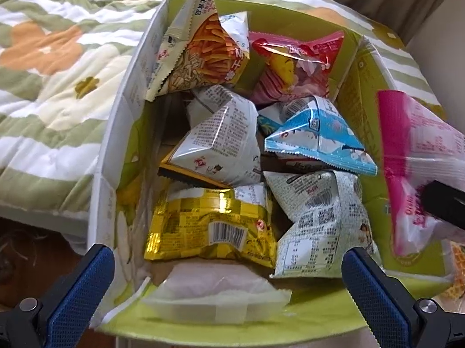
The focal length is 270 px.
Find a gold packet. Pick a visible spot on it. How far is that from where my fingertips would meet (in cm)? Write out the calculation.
Where the fingertips would meet: pixel (228, 242), depth ≈ 13.1 cm
Gold packet: pixel (193, 222), depth ≈ 21.8 cm
Ahead = object depth - fingertip depth = 21.8 - 13.1 = 8.7 cm
Right of the fingertips ≈ -2.8 cm
Down from the fingertips ≈ 0.6 cm
Distance = sqrt(ahead^2 + right^2 + down^2) = sqrt(8.7^2 + (-2.8)^2 + 0.6^2) = 9.2 cm
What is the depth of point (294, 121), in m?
0.254
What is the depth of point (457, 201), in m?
0.108
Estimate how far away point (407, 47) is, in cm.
114.7
